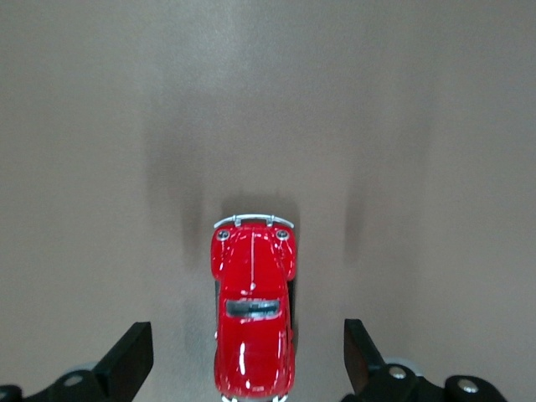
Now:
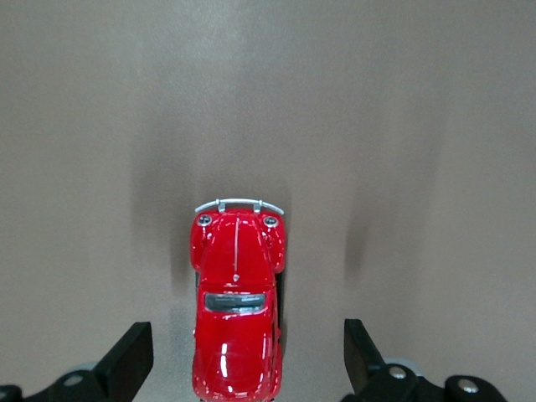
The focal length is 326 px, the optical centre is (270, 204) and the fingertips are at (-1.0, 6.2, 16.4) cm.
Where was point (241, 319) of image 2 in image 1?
[257, 322]
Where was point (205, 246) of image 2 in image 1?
[225, 258]
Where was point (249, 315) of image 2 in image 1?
[265, 319]
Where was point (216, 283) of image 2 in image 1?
[235, 291]
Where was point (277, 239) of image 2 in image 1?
[288, 250]
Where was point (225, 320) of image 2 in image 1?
[243, 323]
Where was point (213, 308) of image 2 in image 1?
[233, 313]
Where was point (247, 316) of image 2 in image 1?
[263, 320]
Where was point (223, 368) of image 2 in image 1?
[241, 366]
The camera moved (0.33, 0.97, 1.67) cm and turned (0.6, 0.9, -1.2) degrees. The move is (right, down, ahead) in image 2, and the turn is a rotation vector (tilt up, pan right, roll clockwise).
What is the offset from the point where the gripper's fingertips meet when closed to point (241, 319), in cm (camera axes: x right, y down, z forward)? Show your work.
Match in image 1: (257, 322)
Lens distortion: small
Corrected for the turn = (257, 322) rotated by (-0.6, -0.9, 1.2) degrees = (249, 326)
Disparity in x = 249 - 241 = 8 px, too small to triangulate
Depth ~ 14.6 cm
Right of the camera = (x - centre x) * depth / focal length = (241 - 270) * 14.6 / 326 = -1.3 cm
Down from the camera = (y - centre y) * depth / focal length = (319 - 204) * 14.6 / 326 = 5.2 cm
Offset = (right, down, depth) - fingertips = (-1.3, 5.2, 14.6) - (-1.0, 6.2, 16.4) = (-0.3, -1.0, -1.8) cm
Between the fingers? maybe
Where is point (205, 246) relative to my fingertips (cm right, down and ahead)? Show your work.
Match in image 1: (225, 258)
Lens distortion: small
Corrected for the turn = (225, 258) rotated by (-0.6, -0.9, 1.2) degrees = (219, 261)
Disparity in y = 261 - 246 = 15 px
Pixels from centre = 261 - 204 = 57 px
Depth = (focal length * move down - pixels from centre * move ahead) / disparity = (326 * 0.97 - 57 * 1.67) / 15 = (316.22 - 95.19) / 15 = 221.03 / 15 = 14.7 cm
Right of the camera = (x - centre x) * depth / focal length = (205 - 270) * 14.7 / 326 = -2.9 cm
Down from the camera = (y - centre y) * depth / focal length = (246 - 204) * 14.7 / 326 = 1.9 cm
Offset = (right, down, depth) - fingertips = (-2.9, 1.9, 14.7) - (-1.0, 6.2, 16.4) = (-1.9, -4.3, -1.7) cm
Between the fingers? no
